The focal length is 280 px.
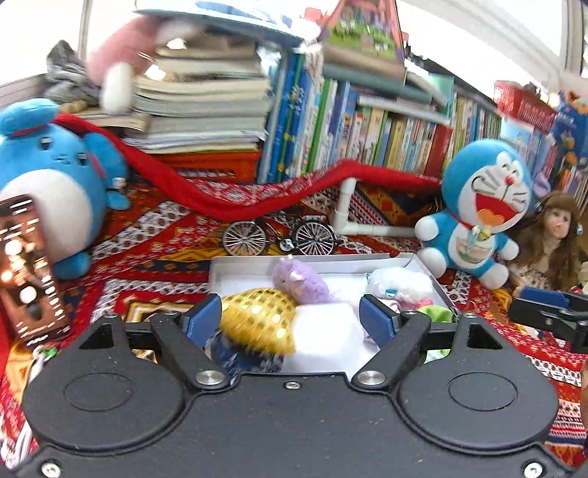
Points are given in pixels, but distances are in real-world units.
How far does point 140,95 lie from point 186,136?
0.311 ft

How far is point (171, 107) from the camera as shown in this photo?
32.0cm

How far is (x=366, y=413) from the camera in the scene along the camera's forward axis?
0.05m

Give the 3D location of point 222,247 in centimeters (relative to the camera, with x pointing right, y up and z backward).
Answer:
(-10.6, -2.3, -40.6)

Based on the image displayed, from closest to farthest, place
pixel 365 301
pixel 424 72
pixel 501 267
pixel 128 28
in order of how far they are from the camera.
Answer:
pixel 365 301
pixel 128 28
pixel 501 267
pixel 424 72

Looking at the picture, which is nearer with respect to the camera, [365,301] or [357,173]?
[365,301]

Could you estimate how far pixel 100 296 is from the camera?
27.8 centimetres

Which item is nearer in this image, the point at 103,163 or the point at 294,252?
the point at 103,163

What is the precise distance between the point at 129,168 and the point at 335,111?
1.081ft

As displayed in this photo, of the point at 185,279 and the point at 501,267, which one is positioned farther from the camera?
the point at 501,267

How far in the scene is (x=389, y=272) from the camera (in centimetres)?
32.6

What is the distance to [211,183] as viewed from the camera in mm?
386

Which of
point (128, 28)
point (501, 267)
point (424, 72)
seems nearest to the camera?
point (128, 28)

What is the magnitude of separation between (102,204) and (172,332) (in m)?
0.33

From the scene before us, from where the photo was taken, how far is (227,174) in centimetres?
40.0

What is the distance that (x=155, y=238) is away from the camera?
383 mm

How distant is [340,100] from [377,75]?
3.51 inches

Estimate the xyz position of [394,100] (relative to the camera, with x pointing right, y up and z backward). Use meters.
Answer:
(0.184, 0.237, -0.428)

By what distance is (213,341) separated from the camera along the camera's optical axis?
0.740ft

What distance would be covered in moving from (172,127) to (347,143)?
11.35 inches

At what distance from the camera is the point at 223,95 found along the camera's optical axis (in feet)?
1.08

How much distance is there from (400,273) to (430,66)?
441mm

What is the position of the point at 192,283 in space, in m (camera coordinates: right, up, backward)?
(-0.129, -0.066, -0.335)
